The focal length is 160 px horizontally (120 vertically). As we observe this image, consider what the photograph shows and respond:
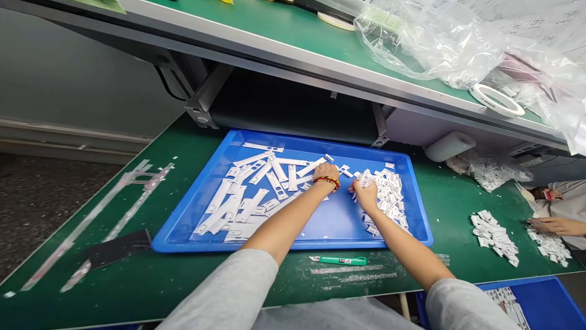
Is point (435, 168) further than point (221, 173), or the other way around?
point (435, 168)

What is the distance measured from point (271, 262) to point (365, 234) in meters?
0.296

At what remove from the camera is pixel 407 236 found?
28.8 cm

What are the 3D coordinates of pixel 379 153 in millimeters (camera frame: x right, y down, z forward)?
(307, -56, 537)

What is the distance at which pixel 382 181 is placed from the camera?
0.490 meters

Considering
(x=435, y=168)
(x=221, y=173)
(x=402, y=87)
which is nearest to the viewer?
(x=402, y=87)

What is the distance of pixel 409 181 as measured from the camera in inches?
18.02

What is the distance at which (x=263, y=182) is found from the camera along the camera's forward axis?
0.502 metres

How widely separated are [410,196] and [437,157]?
0.338 m

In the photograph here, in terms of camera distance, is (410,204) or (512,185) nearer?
(410,204)

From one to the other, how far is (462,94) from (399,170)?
1.298 ft

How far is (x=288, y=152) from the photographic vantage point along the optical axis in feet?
1.823

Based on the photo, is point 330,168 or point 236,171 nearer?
point 330,168

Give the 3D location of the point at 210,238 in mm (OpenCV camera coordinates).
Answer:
(-158, 203, 423)

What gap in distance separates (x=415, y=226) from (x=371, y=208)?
200 mm

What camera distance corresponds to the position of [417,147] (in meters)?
0.633

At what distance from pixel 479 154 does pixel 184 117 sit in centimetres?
108.9

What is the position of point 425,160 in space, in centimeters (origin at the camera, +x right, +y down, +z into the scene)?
(59.1, -2.8, 60.0)

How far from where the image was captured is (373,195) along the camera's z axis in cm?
37.2

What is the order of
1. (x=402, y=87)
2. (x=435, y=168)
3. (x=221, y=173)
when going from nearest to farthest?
(x=402, y=87) < (x=221, y=173) < (x=435, y=168)

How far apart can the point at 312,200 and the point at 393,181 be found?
12.91 inches

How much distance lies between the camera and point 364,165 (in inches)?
21.10

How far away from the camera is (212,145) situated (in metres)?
0.575
